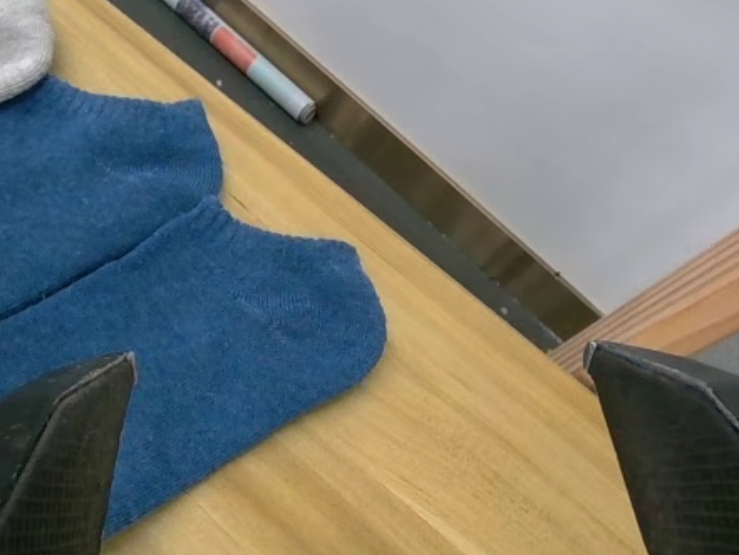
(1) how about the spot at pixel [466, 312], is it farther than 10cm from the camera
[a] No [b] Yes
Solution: b
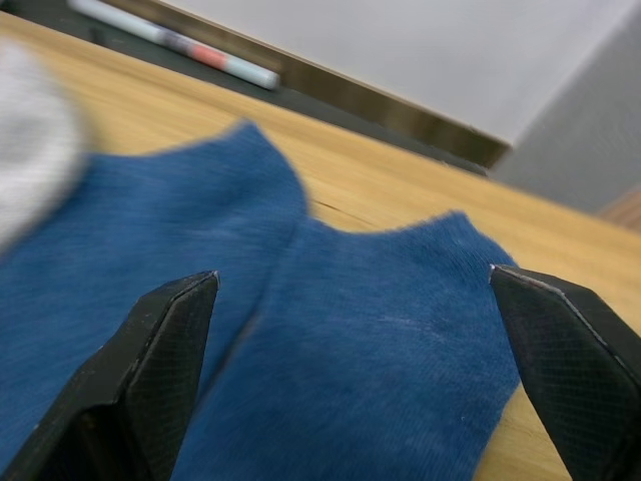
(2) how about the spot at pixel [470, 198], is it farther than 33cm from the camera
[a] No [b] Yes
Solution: a
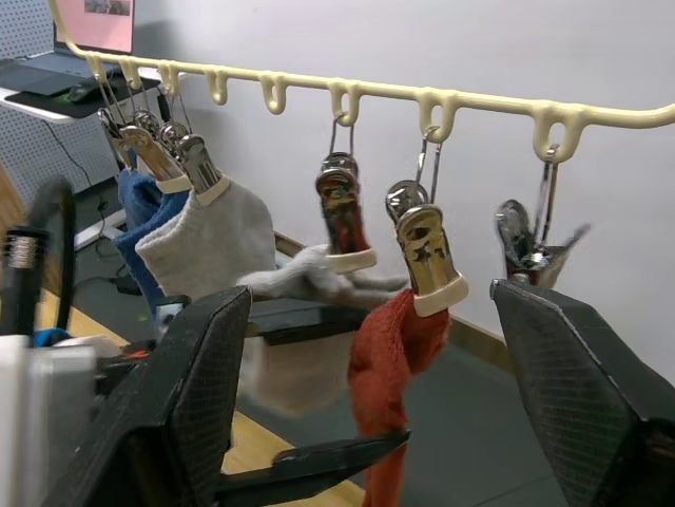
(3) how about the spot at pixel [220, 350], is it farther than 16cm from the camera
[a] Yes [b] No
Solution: b
